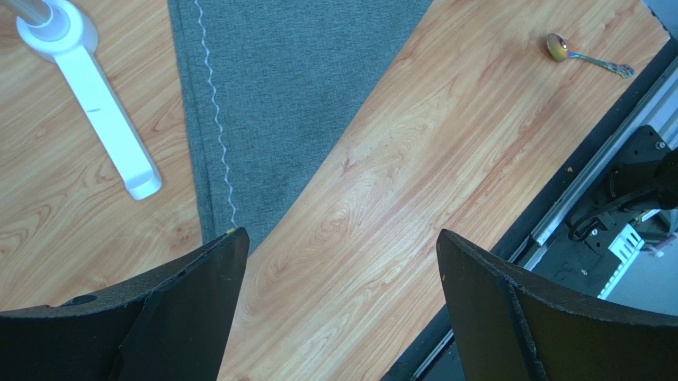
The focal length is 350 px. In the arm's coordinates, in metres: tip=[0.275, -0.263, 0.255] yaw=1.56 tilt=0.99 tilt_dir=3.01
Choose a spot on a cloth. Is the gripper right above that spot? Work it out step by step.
Cloth: at (283, 61)
Spot straight below the gripper: (304, 232)
Offset right in the picture: about -0.028 m
Offset up in the picture: about 0.195 m
Picture right, in the arm's axes = (cos(yaw), sin(yaw)) = (cos(1.56), sin(1.56)) = (0.011, 1.000)
Picture up, in the arm's axes = (-sin(yaw), cos(yaw)) = (-1.000, 0.011)
Move = offset right * picture right + offset up * picture up = -0.028 * (0.011, 1.000) + 0.195 * (-1.000, 0.011) = (-0.195, -0.026) m
Goal = tip + move = (0.275, -0.263) + (-0.195, -0.026) = (0.080, -0.289) m
Distance to move = sqrt((-0.195)^2 + (-0.026)^2) = 0.197 m
Lined up (within 0.02 m)? 0.197 >= 0.02, so no
